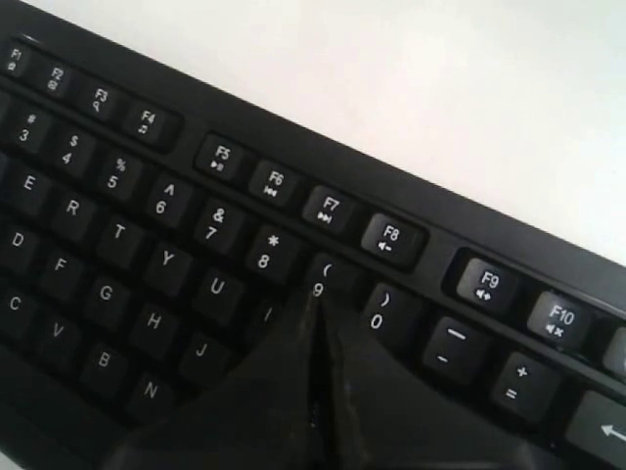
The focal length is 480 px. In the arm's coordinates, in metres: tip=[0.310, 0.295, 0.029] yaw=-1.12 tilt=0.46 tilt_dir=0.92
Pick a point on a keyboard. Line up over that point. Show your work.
Keyboard: at (168, 210)
Where the gripper would land: (331, 334)
Gap right in the picture ≈ -0.054 m
Gap up in the picture ≈ 0.036 m
Picture right, in the arm's axes = (cos(yaw), sin(yaw)) = (cos(-1.12), sin(-1.12)) = (0.436, -0.900)
Picture up, in the arm's axes = (-sin(yaw), cos(yaw)) = (0.900, 0.436)
Move = gap right * picture right + gap up * picture up = -0.054 * (0.436, -0.900) + 0.036 * (0.900, 0.436) = (0.009, 0.064) m
Target = tip + move = (0.310, 0.295) + (0.009, 0.064) = (0.319, 0.359) m
Length of the move = sqrt(0.009^2 + 0.064^2) = 0.065 m
Lined up to begin with (within 0.02 m)? 0.065 >= 0.02, so no
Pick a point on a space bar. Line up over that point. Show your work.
Space bar: at (35, 396)
Where the gripper would land: (331, 334)
Gap right in the picture ≈ -0.100 m
Gap up in the picture ≈ -0.026 m
Picture right, in the arm's axes = (cos(yaw), sin(yaw)) = (cos(-1.12), sin(-1.12)) = (0.436, -0.900)
Picture up, in the arm's axes = (-sin(yaw), cos(yaw)) = (0.900, 0.436)
Move = gap right * picture right + gap up * picture up = -0.100 * (0.436, -0.900) + (-0.026) * (0.900, 0.436) = (-0.067, 0.079) m
Target = tip + move = (0.310, 0.295) + (-0.067, 0.079) = (0.243, 0.374) m
Length of the move = sqrt((-0.067)^2 + 0.079^2) = 0.104 m
Lined up to begin with (within 0.02 m)? 0.104 >= 0.02, so no
